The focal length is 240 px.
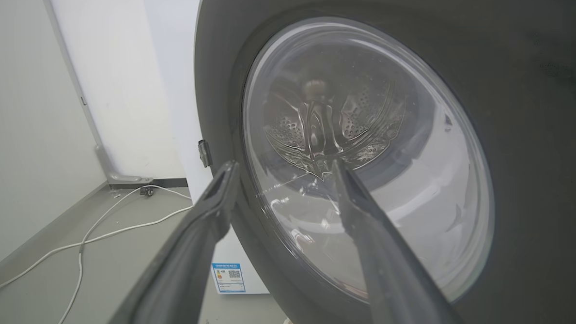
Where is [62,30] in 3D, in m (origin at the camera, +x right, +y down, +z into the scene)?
(-0.876, -0.508, 0.862)

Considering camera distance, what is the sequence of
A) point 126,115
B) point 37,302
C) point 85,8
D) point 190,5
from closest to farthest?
1. point 190,5
2. point 37,302
3. point 85,8
4. point 126,115

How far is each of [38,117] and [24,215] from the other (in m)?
0.35

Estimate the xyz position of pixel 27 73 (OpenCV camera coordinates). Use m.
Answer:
(-0.901, -0.304, 0.768)

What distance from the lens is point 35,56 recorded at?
784 mm

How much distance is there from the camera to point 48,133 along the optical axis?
85.9 centimetres

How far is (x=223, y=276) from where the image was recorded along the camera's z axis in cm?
60.2

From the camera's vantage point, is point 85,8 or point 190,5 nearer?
point 190,5

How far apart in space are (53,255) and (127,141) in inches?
20.18

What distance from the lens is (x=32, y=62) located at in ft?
2.55

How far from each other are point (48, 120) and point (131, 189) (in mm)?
458

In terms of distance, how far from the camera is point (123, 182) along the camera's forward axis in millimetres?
1152

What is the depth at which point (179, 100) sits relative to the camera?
40.4 cm

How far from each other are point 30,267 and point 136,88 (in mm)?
742

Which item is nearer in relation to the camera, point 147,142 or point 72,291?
point 72,291

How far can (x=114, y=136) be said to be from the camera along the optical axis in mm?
1077

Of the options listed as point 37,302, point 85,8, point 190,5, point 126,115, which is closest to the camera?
point 190,5

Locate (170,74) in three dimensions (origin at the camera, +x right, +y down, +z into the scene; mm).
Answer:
(-193, -144, 385)

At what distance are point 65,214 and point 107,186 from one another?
0.25 metres

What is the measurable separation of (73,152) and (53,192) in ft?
0.58

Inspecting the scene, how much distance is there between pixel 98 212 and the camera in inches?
41.44

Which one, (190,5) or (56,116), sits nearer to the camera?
(190,5)

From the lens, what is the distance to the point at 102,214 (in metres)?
1.04
